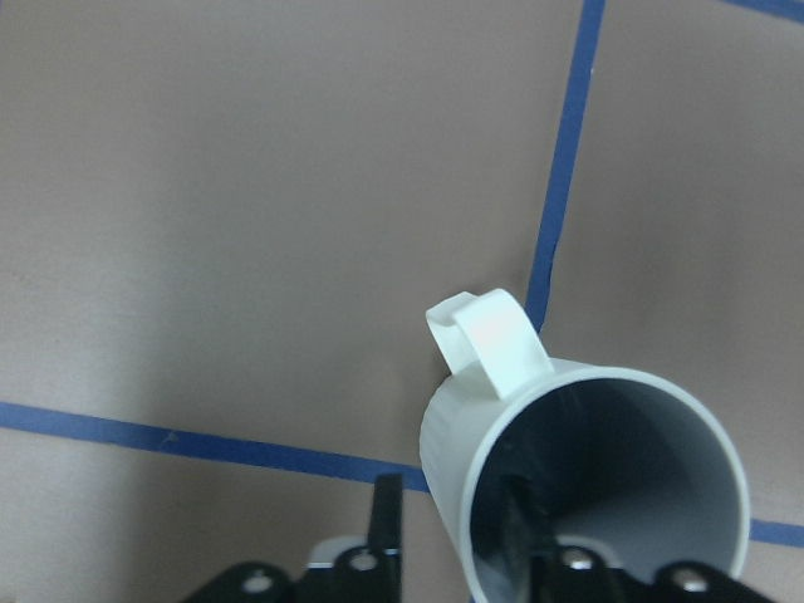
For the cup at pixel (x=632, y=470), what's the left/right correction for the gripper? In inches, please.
right 2.7 in

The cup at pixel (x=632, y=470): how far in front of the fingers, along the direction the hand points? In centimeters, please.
approximately 4.9 cm

